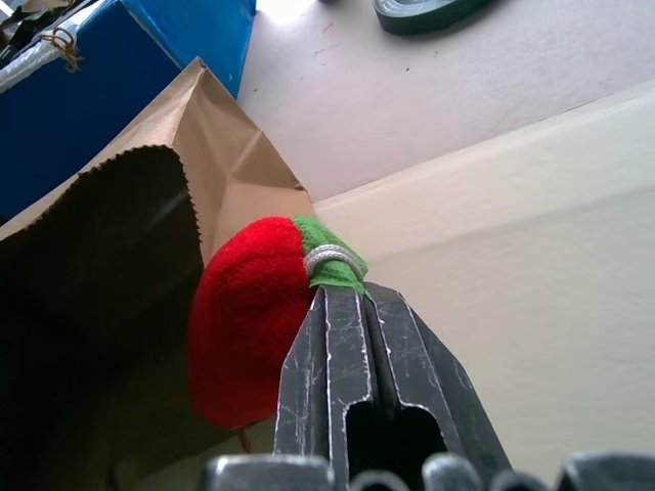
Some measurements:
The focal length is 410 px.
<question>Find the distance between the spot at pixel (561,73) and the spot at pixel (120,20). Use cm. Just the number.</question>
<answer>29.9</answer>
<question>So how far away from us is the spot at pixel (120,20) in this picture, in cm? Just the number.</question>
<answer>29.8</answer>
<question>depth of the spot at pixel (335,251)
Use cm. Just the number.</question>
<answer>9.9</answer>
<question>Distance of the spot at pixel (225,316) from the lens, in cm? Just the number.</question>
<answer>9.9</answer>
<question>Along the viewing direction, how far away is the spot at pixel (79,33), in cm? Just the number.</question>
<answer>30.1</answer>
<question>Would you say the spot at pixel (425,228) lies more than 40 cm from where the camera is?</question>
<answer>No.</answer>
